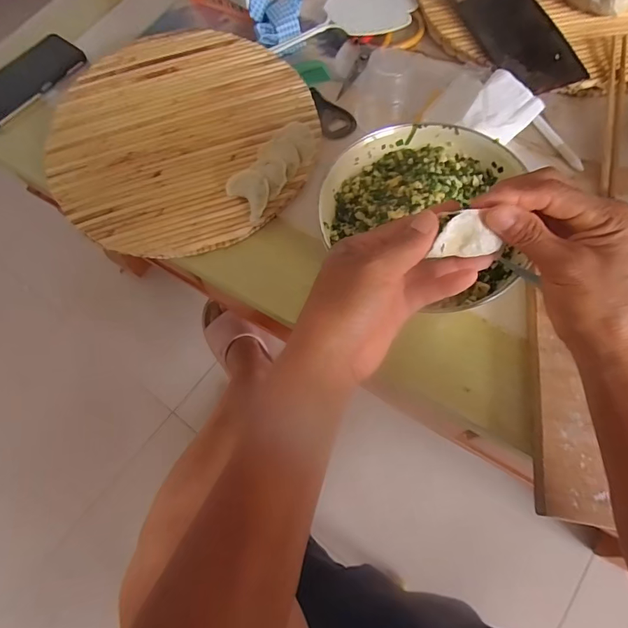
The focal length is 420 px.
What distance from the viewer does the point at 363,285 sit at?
23.0 centimetres

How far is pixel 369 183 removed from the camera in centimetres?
42.5

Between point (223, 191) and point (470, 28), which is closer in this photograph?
point (223, 191)

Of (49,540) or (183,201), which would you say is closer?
(183,201)

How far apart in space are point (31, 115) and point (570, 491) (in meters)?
0.78

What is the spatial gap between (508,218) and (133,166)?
43.9 centimetres

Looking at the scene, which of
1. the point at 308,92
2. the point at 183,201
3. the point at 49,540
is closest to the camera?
the point at 183,201

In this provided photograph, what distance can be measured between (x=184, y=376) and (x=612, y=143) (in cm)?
115.7

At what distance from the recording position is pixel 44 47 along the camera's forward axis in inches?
24.45

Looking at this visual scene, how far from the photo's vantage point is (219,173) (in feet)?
1.62

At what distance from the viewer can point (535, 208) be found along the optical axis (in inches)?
9.66

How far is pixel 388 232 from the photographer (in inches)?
10.12

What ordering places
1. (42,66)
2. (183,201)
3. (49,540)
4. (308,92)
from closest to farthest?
(183,201) → (308,92) → (42,66) → (49,540)

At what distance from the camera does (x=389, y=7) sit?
1.975 ft

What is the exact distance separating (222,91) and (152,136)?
0.11 meters

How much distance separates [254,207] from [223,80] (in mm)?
216

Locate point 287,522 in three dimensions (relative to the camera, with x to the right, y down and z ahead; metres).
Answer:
(-0.013, 0.107, 0.215)

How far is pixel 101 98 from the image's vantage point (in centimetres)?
54.4

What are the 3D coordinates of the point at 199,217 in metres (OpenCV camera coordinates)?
(-0.131, -0.110, 0.477)

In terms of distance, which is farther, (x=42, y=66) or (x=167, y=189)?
(x=42, y=66)

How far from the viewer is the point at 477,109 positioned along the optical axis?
0.47 metres

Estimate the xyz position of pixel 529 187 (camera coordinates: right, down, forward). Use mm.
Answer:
(126, -74, 245)

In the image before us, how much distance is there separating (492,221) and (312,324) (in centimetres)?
12.6
